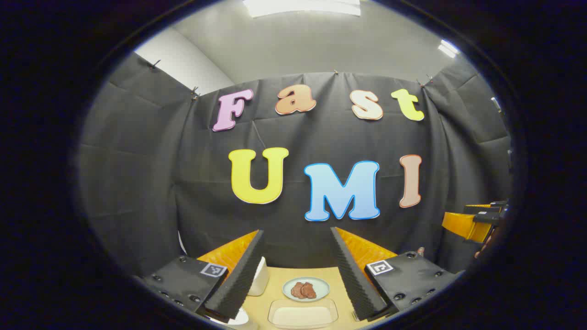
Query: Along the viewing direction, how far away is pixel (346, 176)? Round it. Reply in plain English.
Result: Maybe 26 in.
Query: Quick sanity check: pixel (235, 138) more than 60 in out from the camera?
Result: no
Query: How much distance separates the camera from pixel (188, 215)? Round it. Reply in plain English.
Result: About 30 in from the camera.
